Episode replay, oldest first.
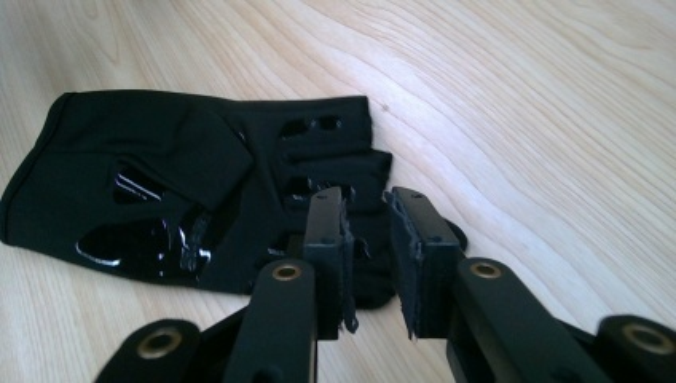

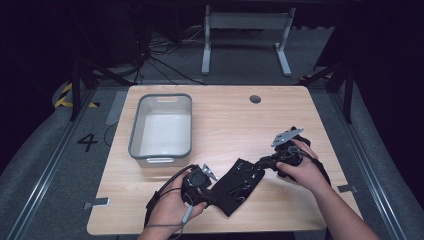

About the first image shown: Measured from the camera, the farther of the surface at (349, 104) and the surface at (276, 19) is the surface at (276, 19).
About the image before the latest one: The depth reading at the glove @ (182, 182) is 16.4 centimeters.
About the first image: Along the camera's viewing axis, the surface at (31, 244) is 16.7 centimeters out.
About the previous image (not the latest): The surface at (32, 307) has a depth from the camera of 16.8 centimeters.
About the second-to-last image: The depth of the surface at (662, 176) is 15.0 centimeters.
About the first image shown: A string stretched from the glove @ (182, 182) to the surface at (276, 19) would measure 11.7 centimeters.
